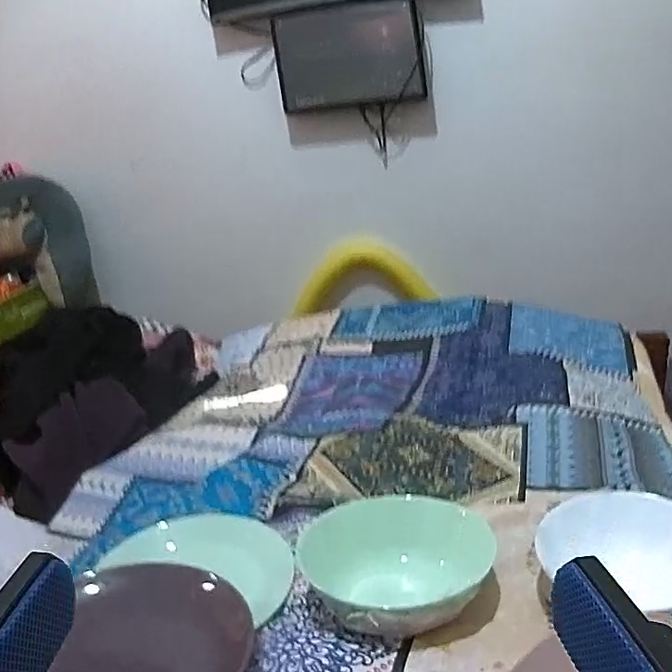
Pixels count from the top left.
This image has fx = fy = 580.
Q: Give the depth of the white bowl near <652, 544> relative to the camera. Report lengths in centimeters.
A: About 39.2 centimeters
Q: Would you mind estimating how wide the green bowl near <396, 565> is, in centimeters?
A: About 13.8 centimeters
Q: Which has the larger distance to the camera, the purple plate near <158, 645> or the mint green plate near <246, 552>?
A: The mint green plate
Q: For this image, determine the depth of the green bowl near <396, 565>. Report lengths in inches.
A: About 17.7 inches
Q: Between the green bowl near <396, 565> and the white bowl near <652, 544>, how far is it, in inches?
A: About 8.4 inches
